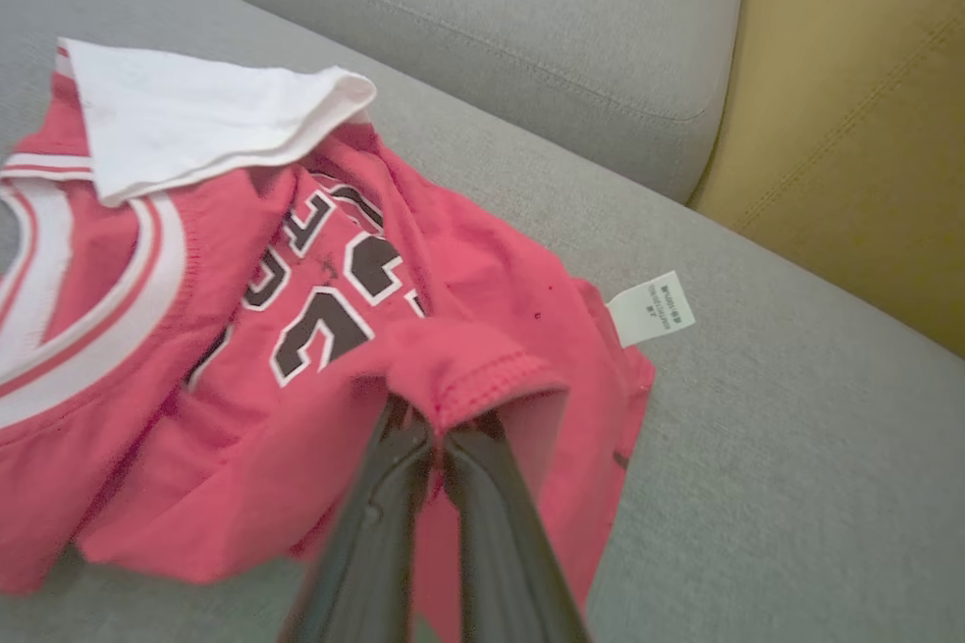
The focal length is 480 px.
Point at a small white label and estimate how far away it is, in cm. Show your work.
Location: (652, 309)
Opposite edges: (639, 283), (661, 336)
Size in the image = √((661 − 639)² + (336 − 283)²) = 57 px
True size ≈ 2.6 cm
Distance from the camera = focal length × true size / size in the image = 480 × 2.6 / 57 = 21.9 cm
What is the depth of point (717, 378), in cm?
24.6
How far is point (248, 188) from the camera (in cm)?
20.6
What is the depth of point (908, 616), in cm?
20.4
